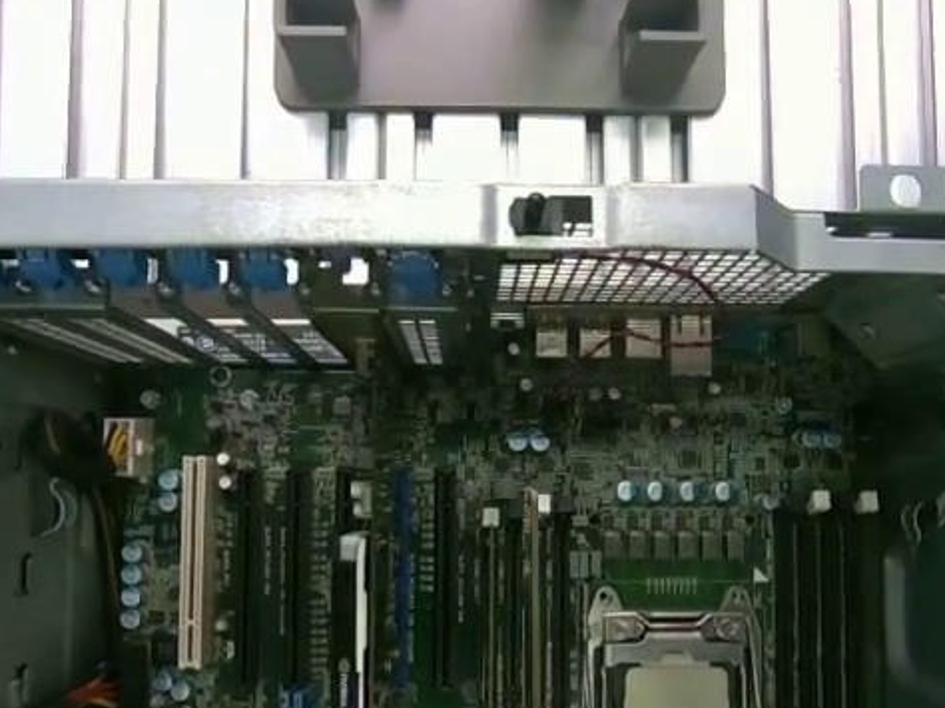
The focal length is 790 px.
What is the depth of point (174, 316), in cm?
24.5
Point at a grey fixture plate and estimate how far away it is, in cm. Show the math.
Location: (487, 36)
Opposite edges: (278, 35), (722, 35)
Span in the image = 722 - 278 = 444 px
True span ≈ 20.3 cm
Distance = focal length * true span / span in the image = 790 * 20.3 / 444 = 36.1 cm
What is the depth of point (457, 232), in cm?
18.9
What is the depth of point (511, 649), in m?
0.329
